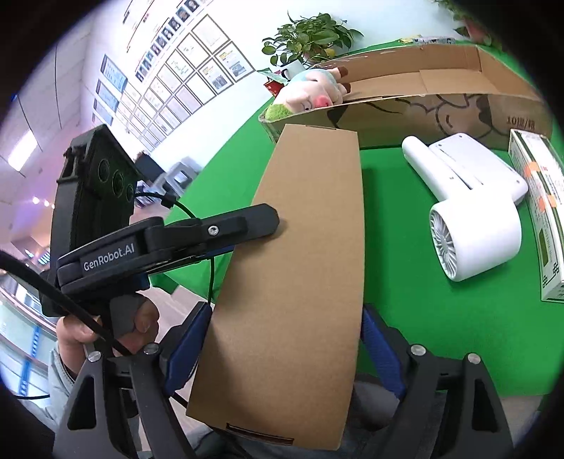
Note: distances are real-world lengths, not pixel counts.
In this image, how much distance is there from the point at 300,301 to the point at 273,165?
0.104 meters

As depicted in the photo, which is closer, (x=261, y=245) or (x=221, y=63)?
(x=261, y=245)

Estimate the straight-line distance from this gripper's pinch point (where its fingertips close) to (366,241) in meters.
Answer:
0.084

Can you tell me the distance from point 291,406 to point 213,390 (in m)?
0.036

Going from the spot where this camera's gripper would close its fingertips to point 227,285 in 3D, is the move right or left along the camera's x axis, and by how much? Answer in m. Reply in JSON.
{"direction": "left", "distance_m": 0.030}

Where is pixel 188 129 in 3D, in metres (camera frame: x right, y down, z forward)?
(-0.930, -1.100, 1.755)

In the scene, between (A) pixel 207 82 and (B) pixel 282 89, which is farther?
(A) pixel 207 82

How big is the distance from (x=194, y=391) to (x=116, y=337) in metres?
0.078

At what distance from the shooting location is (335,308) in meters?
0.100

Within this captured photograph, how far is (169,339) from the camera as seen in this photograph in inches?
2.87

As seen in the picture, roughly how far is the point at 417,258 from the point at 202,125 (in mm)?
2039

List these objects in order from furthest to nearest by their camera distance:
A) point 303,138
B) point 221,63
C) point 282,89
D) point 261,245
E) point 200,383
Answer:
point 221,63 > point 282,89 > point 303,138 > point 261,245 > point 200,383

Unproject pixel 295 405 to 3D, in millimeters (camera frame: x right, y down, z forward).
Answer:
(5, 72, 76)

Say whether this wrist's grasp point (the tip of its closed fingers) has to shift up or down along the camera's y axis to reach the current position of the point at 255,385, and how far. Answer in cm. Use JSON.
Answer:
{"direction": "down", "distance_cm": 2.7}

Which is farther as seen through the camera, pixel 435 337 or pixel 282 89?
pixel 282 89

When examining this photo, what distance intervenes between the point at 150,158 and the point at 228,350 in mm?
3127

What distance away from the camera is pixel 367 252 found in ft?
0.527

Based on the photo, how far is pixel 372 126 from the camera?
192mm

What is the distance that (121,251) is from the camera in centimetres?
7.1

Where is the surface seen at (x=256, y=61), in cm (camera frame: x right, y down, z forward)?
(-16.2, -110.3, 96.7)

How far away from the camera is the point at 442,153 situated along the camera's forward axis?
137 millimetres

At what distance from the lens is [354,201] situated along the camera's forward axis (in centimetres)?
13.6

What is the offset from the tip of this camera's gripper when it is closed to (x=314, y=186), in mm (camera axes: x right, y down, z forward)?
(21, -75, 15)

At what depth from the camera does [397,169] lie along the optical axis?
0.185m

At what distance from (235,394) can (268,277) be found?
0.061 metres

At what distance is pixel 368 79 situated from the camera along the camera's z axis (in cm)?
34.6

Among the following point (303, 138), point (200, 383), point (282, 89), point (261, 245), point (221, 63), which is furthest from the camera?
point (221, 63)
